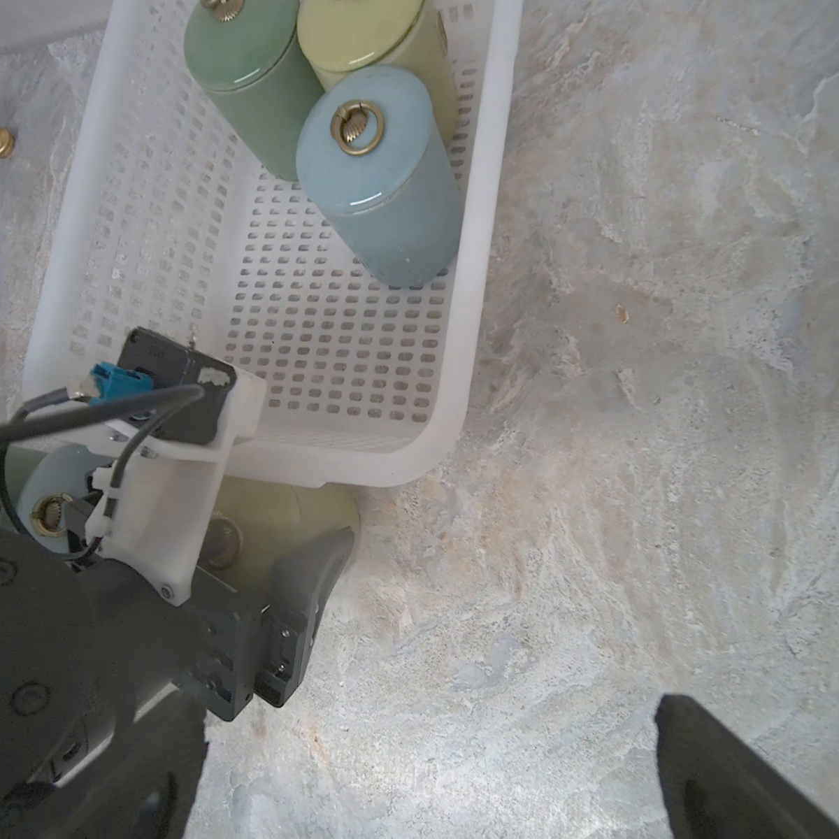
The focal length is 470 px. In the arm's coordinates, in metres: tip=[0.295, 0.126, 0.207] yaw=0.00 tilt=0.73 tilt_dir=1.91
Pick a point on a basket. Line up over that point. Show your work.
Basket: at (358, 459)
Going straight down, the gripper lands at: (527, 608)
Error right in the image ≈ -0.061 m
Error up in the image ≈ 0.067 m
Image right, in the arm's axes = (cos(yaw), sin(yaw)) = (cos(0.00), sin(0.00)) = (1.000, 0.000)
Image up, in the arm's axes = (-sin(yaw), cos(yaw)) = (0.000, 1.000)
Move = error right * image right + error up * image up = -0.061 * (1.000, 0.000) + 0.067 * (0.000, 1.000) = (-0.061, 0.067) m
Target = tip + move = (0.295, 0.126) + (-0.061, 0.067) = (0.234, 0.193) m
Length of the move = sqrt((-0.061)^2 + 0.067^2) = 0.091 m
Lined up to begin with (within 0.02 m)? 0.091 >= 0.02, so no
